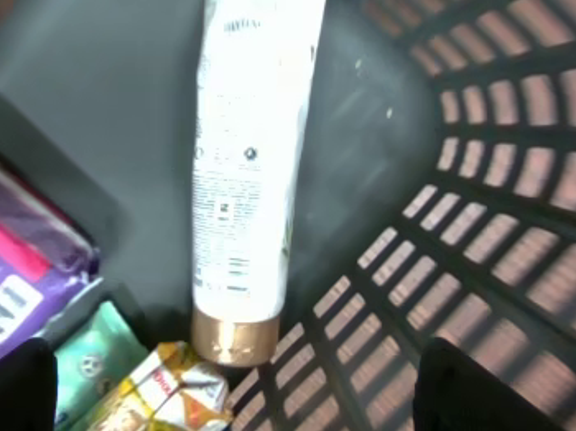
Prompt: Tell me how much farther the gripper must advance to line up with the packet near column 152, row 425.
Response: about 11.8 cm

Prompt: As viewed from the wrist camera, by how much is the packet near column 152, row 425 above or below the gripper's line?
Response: 16.0 cm down

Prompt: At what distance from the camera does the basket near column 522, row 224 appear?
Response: about 20.6 cm

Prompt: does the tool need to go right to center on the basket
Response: yes

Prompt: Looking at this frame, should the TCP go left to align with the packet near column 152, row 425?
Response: yes

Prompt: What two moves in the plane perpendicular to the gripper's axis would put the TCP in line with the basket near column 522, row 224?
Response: 11.5 cm right, 3.4 cm down

